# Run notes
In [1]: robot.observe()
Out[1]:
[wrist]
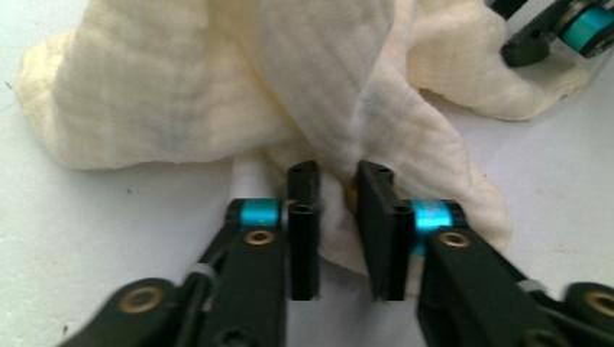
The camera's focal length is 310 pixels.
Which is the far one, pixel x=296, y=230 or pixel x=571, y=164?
Pixel x=571, y=164

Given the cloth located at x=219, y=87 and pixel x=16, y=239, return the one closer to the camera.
The cloth located at x=219, y=87

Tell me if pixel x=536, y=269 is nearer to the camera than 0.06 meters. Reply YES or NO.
NO

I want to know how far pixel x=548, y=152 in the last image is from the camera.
About 0.124 meters

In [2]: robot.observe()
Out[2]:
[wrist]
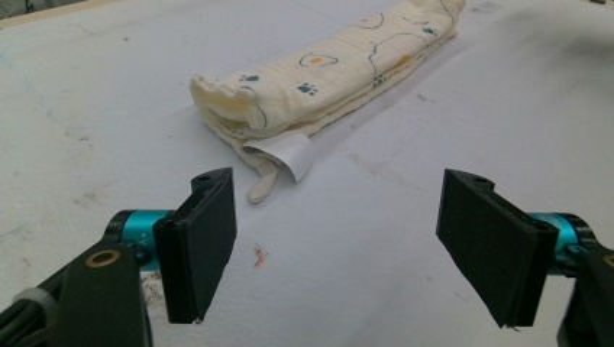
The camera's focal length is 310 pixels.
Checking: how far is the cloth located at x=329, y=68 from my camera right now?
About 0.240 meters

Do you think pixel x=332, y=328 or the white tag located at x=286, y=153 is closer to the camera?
Pixel x=332, y=328

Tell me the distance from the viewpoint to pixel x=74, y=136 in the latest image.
About 0.210 meters

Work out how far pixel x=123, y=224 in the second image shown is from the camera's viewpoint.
About 0.077 meters

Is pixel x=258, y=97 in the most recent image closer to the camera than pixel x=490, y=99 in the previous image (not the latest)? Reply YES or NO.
NO

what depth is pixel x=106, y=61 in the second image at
About 0.276 meters

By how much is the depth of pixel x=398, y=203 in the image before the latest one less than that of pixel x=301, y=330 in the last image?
0.061 meters

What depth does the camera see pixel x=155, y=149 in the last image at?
About 0.206 meters

